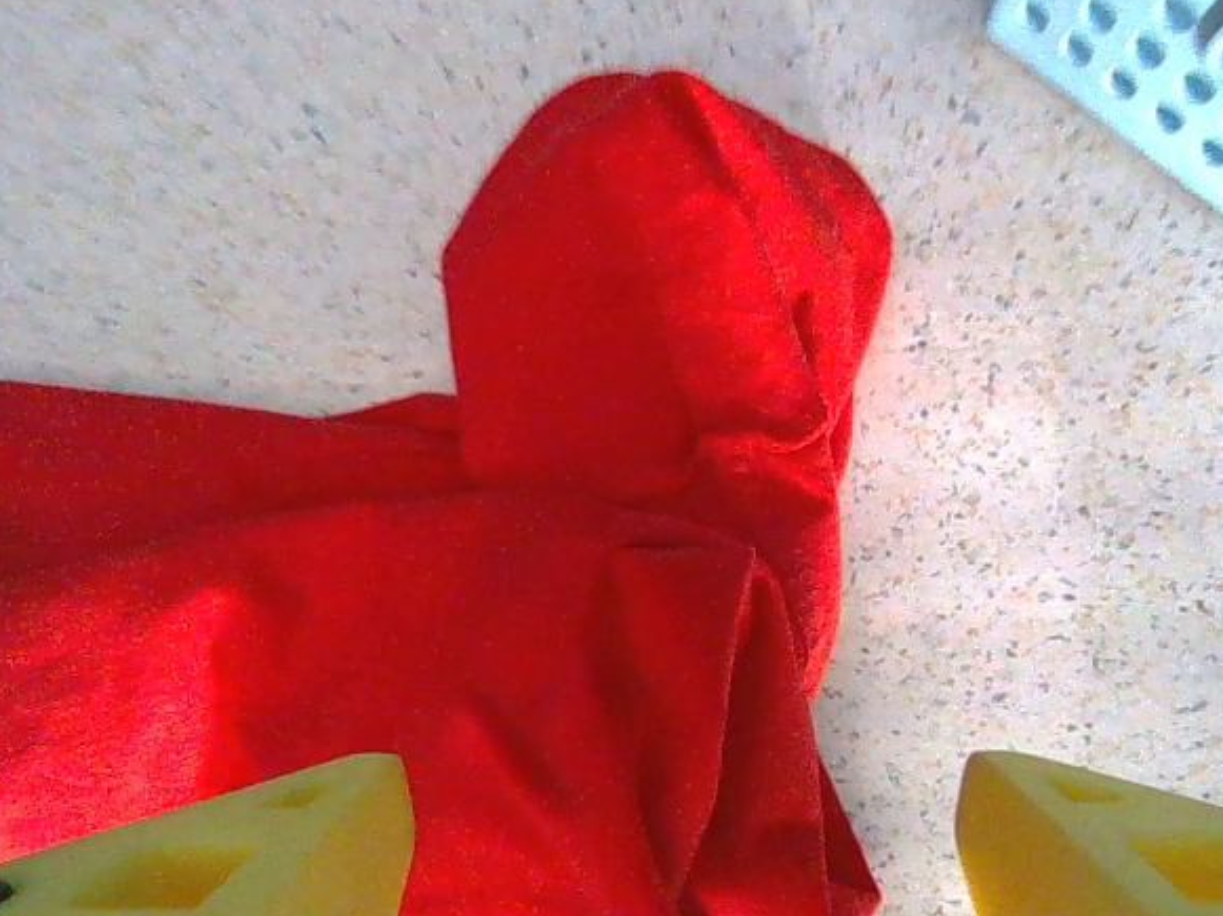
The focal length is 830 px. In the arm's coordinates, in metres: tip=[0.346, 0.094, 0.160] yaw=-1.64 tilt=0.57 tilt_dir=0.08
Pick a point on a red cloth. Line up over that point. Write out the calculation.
Red cloth: at (651, 594)
Going straight down, the gripper lands at: (710, 720)
Gap right in the image ~ -0.011 m
Gap up in the image ~ 0.021 m
Image right, in the arm's axes = (cos(yaw), sin(yaw)) = (cos(-1.64), sin(-1.64)) = (-0.069, -0.998)
Image up, in the arm's axes = (-sin(yaw), cos(yaw)) = (0.998, -0.069)
Move = gap right * image right + gap up * image up = -0.011 * (-0.069, -0.998) + 0.021 * (0.998, -0.069) = (0.022, 0.010) m
New position = tip + move = (0.346, 0.094) + (0.022, 0.010) = (0.368, 0.104) m
Length of the move = sqrt(0.022**2 + 0.010**2) = 0.024 m
Lined up already (within 0.02 m)? 0.024 >= 0.02, so no
